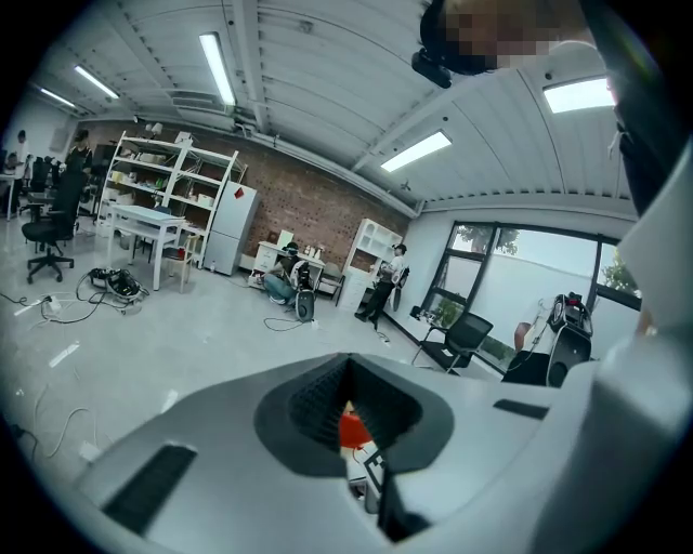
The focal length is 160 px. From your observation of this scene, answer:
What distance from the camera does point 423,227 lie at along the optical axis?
344.1cm

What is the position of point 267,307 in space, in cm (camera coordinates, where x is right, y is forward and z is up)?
(-104.8, 199.5, -42.0)

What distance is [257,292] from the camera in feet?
7.429

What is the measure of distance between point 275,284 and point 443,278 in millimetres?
2920

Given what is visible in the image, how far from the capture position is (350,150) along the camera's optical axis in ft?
8.143

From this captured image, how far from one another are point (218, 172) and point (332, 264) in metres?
2.867

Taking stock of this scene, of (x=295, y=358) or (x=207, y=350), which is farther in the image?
(x=295, y=358)

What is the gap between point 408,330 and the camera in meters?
2.982

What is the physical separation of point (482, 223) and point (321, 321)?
3130 millimetres

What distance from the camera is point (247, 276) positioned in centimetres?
270.2

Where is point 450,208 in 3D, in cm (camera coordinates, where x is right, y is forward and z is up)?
(195.3, 267.0, 128.6)

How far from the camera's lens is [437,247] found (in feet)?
9.942

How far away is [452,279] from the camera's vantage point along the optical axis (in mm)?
2687

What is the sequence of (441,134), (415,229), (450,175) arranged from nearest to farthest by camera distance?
(441,134), (450,175), (415,229)

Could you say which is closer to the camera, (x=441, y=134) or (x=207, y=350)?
(x=207, y=350)

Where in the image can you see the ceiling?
(314,97)

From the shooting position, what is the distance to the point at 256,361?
1.095m

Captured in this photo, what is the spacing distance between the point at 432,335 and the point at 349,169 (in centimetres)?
362.4
